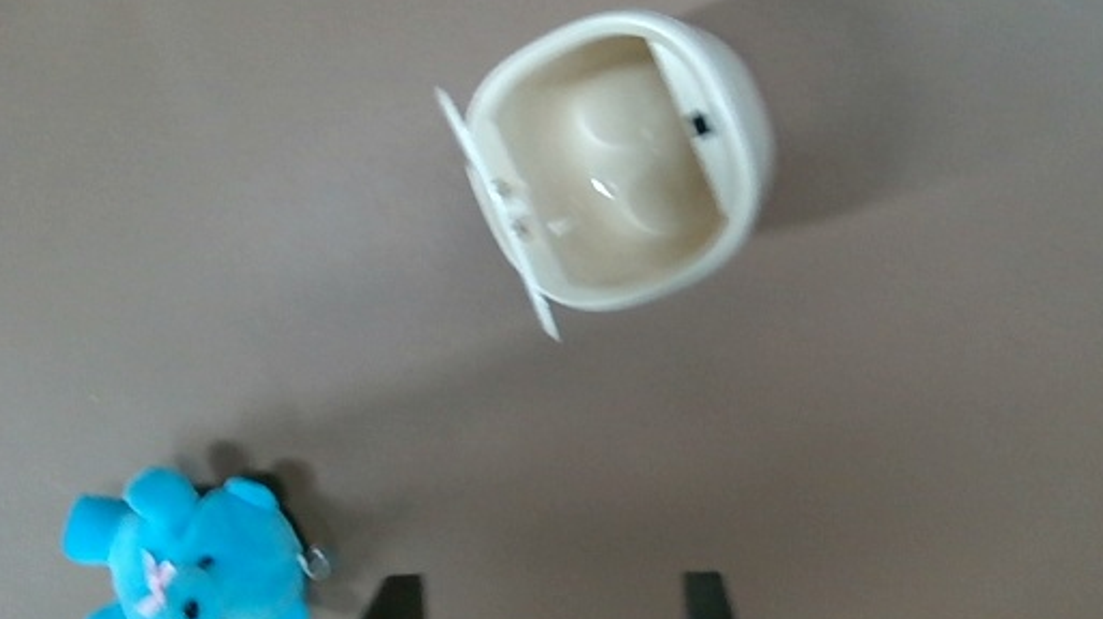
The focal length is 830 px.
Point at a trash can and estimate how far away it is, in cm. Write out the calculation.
Pixel: (742, 142)
Endpoints: (566, 27), (679, 289)
Apparent size = sqrt((679 - 566)^2 + (289 - 27)^2) = 285 px
Physical size ≈ 13.1 cm
Depth = focal length * physical size / apparent size = 830 * 13.1 / 285 = 38.2 cm
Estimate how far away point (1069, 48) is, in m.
0.43
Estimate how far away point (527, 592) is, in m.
0.66
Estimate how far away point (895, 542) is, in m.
0.55
